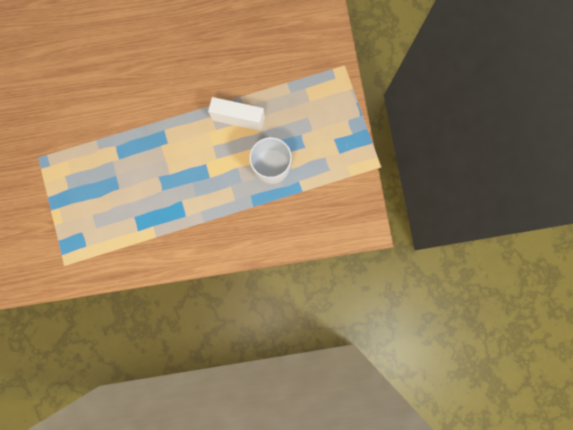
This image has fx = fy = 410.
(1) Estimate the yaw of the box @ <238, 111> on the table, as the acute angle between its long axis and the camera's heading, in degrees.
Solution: 77
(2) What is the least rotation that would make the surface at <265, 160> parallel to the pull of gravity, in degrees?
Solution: 90
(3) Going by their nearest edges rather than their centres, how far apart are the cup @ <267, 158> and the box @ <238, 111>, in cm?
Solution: 3.8
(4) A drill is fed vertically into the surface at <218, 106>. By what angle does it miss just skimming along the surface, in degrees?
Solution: 90
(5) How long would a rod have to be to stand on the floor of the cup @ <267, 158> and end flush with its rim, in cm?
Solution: 5.8
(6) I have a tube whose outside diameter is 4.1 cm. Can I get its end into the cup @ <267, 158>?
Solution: yes
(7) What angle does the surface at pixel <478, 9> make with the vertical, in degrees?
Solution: 0
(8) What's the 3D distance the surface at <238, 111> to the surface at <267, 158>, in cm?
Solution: 9.9
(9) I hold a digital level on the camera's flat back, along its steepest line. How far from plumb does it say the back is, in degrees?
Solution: 82
